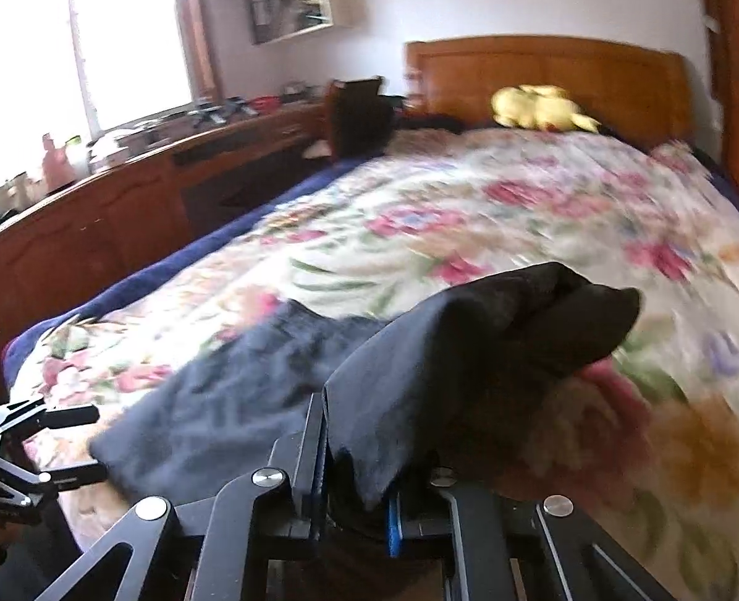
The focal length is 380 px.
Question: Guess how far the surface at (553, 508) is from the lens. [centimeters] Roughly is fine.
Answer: 6 cm.

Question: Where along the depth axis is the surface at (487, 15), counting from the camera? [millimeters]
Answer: 1350 mm.

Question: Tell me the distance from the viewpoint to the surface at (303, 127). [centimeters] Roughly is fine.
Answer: 136 cm.

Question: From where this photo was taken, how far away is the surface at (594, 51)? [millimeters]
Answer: 1154 mm.

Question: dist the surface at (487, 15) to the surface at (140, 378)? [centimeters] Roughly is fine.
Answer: 192 cm.

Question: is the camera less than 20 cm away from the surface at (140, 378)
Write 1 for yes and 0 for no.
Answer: 0

